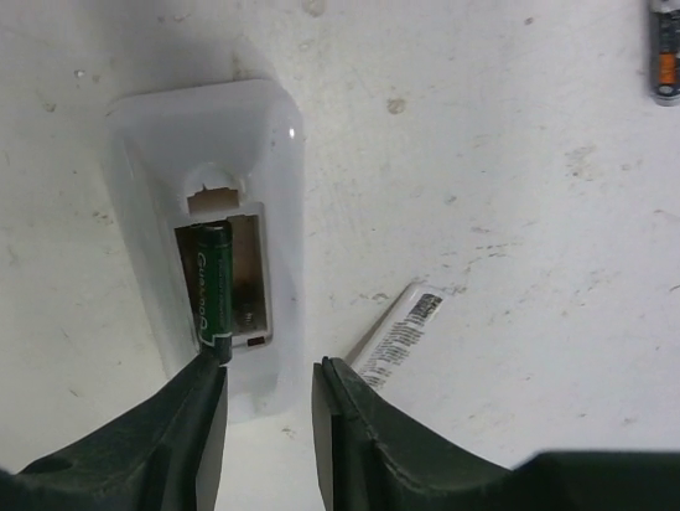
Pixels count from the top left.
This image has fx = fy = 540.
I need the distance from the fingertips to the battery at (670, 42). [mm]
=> 141
